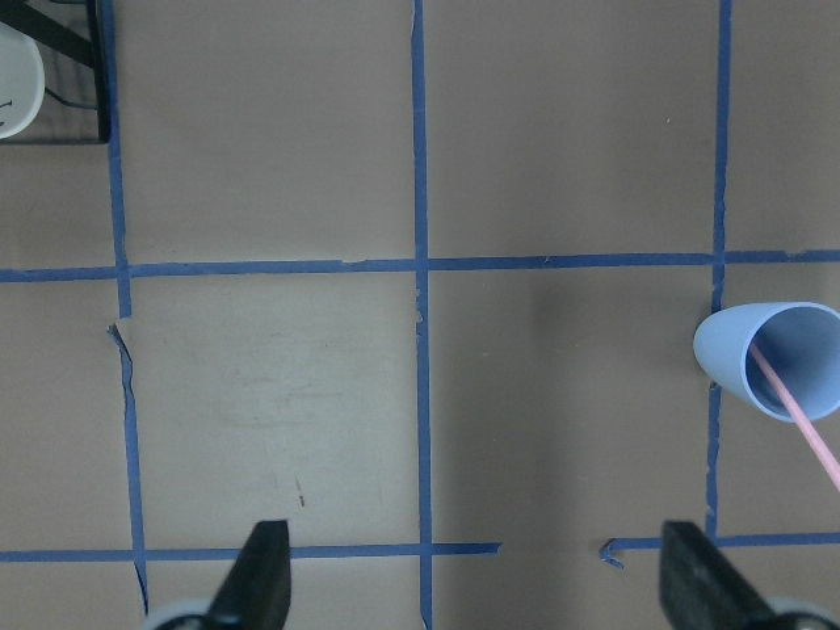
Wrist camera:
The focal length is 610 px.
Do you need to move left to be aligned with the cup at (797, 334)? nope
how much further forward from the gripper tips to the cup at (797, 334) Roughly 11.5 in.
